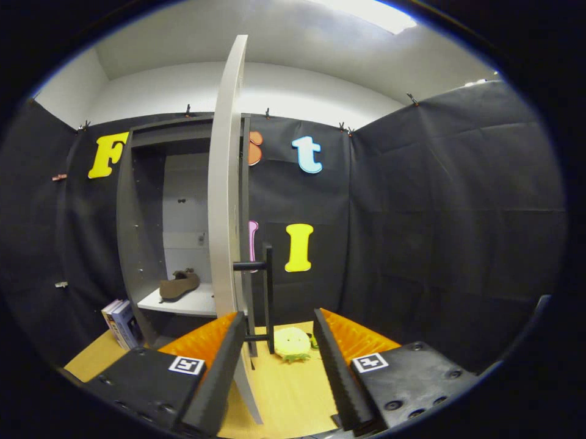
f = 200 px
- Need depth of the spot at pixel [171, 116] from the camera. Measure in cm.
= 81.5
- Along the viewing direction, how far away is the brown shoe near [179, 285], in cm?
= 55.1
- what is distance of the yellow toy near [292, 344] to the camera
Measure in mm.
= 534
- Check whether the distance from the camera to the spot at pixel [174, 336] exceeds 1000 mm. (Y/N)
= N
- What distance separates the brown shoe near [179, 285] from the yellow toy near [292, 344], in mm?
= 439
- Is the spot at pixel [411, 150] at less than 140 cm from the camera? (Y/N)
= Y
